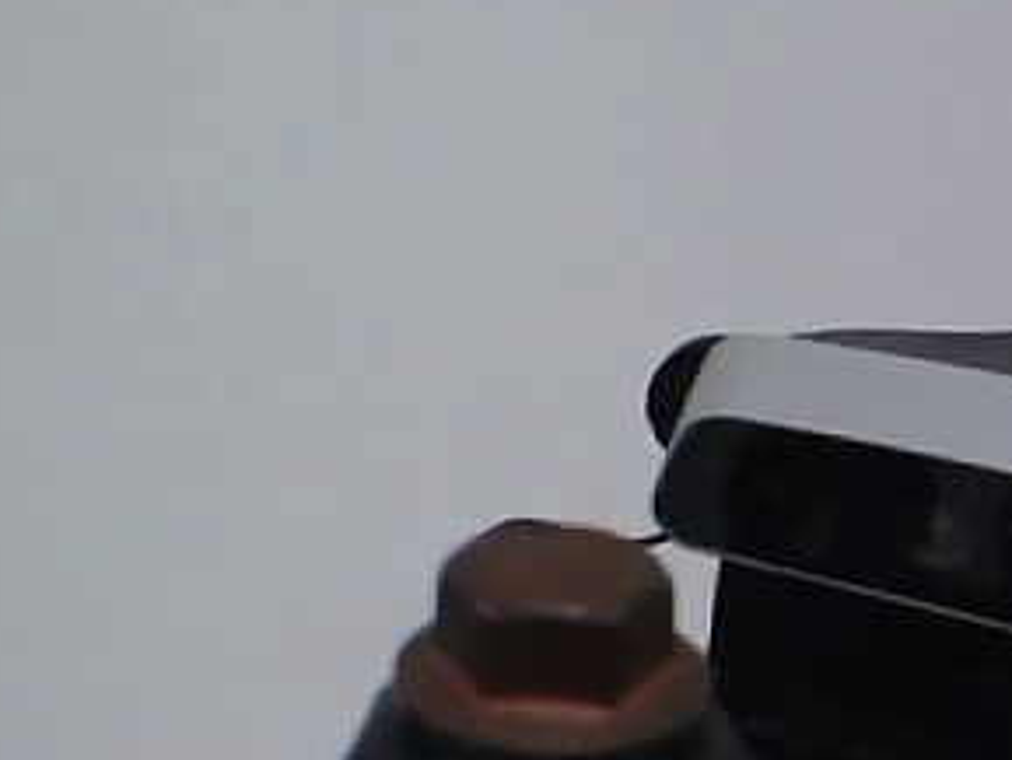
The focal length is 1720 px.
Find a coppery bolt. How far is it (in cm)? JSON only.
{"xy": [548, 611], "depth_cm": 10.6}
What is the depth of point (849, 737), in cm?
24.5
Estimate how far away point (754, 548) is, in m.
0.228
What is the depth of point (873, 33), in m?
0.673
